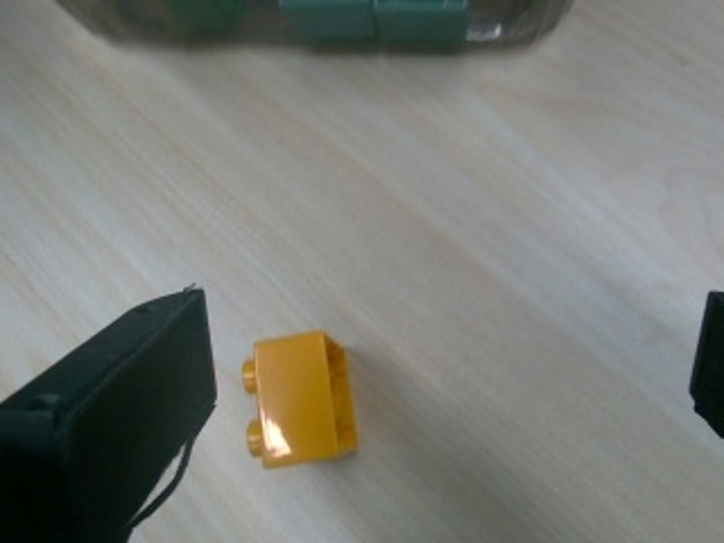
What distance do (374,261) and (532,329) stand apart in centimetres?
5.6

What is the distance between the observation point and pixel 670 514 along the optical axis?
13.1 centimetres

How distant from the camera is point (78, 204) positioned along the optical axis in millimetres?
191

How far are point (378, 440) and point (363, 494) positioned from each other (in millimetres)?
16

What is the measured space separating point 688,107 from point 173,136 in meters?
0.192

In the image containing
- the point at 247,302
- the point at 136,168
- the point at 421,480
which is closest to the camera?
the point at 421,480

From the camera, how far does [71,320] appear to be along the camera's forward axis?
0.177 meters

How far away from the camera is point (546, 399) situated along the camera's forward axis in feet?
0.477

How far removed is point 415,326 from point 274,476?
0.062m

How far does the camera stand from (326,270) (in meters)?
0.169

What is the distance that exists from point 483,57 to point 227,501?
0.178 meters

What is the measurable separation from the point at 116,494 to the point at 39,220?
0.528 ft

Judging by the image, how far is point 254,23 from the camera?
18.4cm

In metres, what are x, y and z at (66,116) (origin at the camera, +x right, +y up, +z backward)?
(-0.116, 0.062, -0.205)

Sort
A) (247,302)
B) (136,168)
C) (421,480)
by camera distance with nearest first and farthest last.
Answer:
(421,480) < (247,302) < (136,168)

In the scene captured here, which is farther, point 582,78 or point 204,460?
point 582,78

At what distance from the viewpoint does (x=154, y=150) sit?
0.194 meters

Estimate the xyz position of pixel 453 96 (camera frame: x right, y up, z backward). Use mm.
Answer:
(35, 66, -182)

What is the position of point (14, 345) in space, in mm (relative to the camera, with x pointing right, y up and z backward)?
(-118, -25, -178)

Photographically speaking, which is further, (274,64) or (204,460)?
(274,64)

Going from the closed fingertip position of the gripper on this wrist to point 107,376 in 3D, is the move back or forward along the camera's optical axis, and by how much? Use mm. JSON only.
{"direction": "back", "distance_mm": 47}

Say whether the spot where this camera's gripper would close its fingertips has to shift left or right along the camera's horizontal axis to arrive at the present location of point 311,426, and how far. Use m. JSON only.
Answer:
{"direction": "left", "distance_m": 0.031}

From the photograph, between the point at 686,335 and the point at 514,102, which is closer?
the point at 686,335

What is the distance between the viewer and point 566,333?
150 mm

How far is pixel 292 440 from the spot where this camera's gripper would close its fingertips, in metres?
0.052

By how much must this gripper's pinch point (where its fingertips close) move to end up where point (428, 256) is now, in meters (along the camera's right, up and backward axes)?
(0.004, 0.011, -0.054)

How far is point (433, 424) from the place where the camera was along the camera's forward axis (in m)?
0.148
